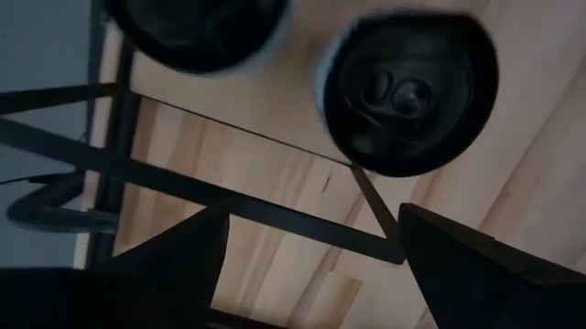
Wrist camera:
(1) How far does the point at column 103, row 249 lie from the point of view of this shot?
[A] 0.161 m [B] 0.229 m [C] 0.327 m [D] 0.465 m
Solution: [C] 0.327 m
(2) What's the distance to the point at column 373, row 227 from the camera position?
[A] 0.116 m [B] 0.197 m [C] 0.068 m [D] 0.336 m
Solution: [D] 0.336 m
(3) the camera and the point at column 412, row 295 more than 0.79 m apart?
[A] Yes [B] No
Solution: [B] No
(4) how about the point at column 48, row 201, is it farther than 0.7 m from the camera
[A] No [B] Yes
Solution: [A] No
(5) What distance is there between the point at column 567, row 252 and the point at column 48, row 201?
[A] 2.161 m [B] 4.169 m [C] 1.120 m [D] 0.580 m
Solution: [D] 0.580 m
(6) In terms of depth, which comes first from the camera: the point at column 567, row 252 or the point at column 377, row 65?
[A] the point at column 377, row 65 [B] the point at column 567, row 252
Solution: [A] the point at column 377, row 65
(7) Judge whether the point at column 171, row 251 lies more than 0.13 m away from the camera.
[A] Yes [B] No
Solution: [B] No
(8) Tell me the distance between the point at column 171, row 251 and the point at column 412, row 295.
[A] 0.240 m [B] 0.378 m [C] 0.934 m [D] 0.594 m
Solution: [B] 0.378 m
